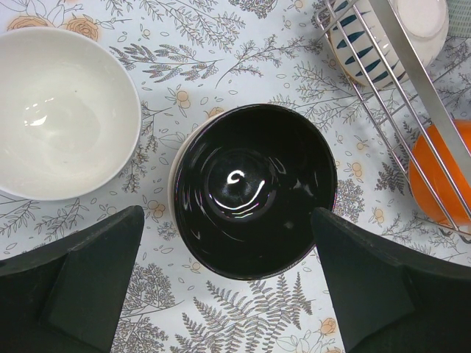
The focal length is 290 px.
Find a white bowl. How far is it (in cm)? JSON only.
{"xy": [71, 106], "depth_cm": 23.9}
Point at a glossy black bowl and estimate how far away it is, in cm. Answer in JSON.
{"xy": [254, 172], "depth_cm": 22.8}
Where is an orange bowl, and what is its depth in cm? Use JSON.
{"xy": [422, 154], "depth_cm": 29.8}
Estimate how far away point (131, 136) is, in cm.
21.1
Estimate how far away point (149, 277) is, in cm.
26.7
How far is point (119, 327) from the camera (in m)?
0.260
